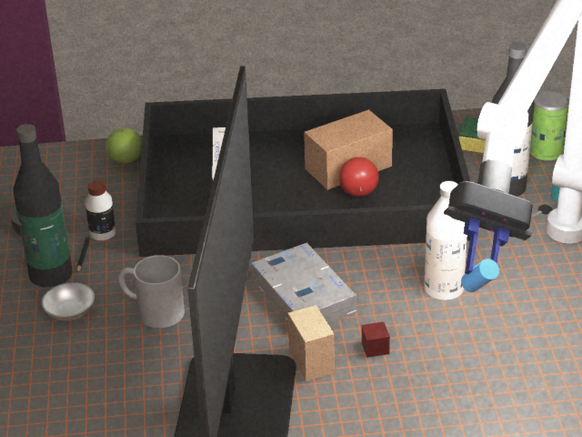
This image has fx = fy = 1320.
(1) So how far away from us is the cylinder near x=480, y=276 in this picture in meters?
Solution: About 1.85 meters
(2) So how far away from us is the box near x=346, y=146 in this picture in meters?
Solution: About 2.47 meters
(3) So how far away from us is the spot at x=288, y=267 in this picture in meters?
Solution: About 2.26 meters
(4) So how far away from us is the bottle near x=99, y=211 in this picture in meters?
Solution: About 2.36 meters
